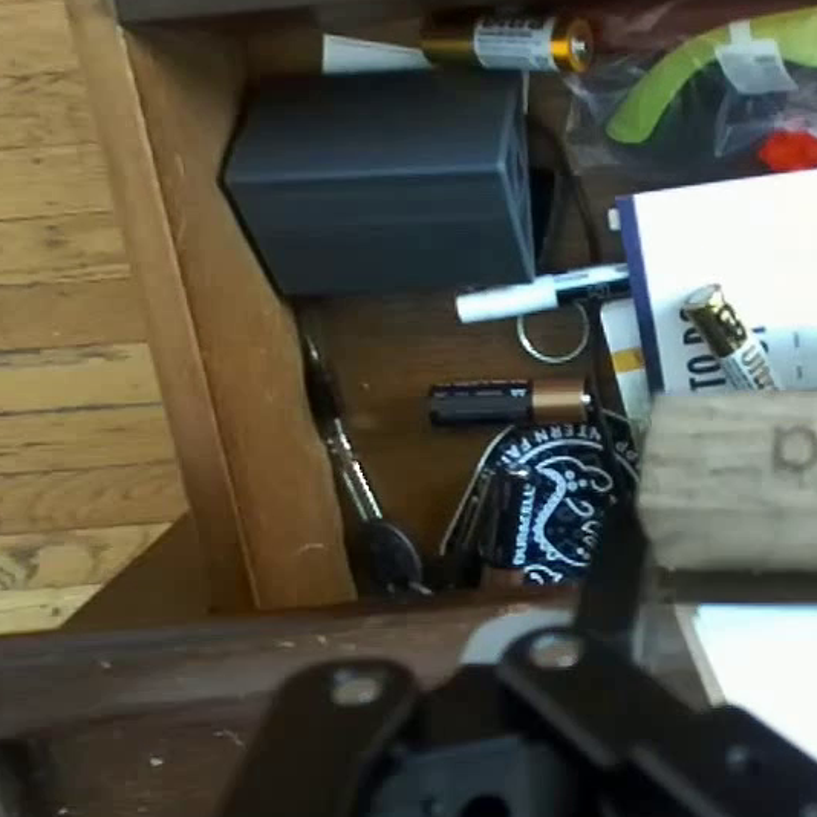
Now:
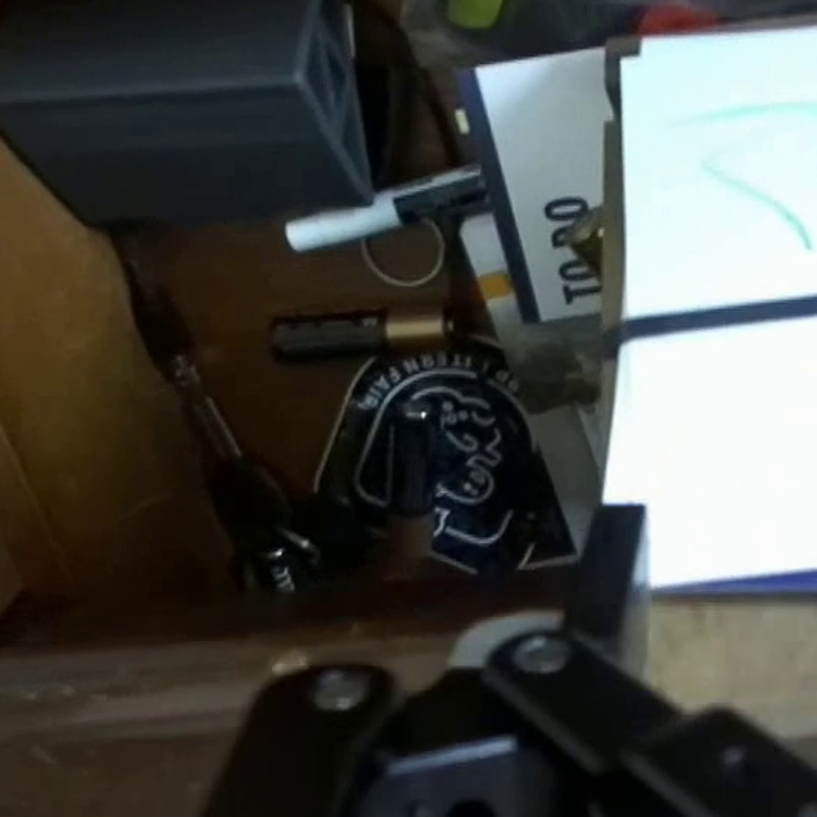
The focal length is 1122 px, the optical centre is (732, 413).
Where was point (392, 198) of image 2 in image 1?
[552, 279]
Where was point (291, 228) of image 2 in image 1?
[461, 302]
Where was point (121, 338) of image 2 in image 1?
[296, 400]
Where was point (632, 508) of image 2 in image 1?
moved
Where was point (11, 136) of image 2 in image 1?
[246, 214]
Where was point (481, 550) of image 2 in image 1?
hidden
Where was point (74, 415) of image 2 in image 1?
[266, 455]
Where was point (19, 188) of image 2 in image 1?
[243, 258]
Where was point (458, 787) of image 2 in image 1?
on the gripper
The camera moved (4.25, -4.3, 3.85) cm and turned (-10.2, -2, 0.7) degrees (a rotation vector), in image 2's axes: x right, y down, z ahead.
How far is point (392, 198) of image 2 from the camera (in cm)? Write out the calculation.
Same point in image 1: (552, 279)
Lens distortion: small
Without the rotation = (552, 279) rotated by (10.2, 2, -0.7) degrees = (583, 73)
Shift in x = 583 − 392 = 191 px
Pixels from centre = 583 − 732 = -149 px
Depth = (focal length × move right − pixels from centre × move ahead) / shift = (1122 × 4.25 − (-149) × 3.85) / 191 = (4768.5 − (-573.65)) / 191 = 5342.15 / 191 = 28.0 cm
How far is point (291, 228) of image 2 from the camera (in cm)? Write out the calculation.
Same point in image 1: (461, 302)
Lens distortion: small
Without the rotation = (461, 302) rotated by (10.2, 2, -0.7) degrees = (491, 99)
Shift in x = 491 − 291 = 200 px
Pixels from centre = 491 − 732 = -241 px
Depth = (focal length × move right − pixels from centre × move ahead) / shift = (1122 × 4.25 − (-241) × 3.85) / 200 = (4768.5 − (-927.85)) / 200 = 5696.35 / 200 = 28.5 cm
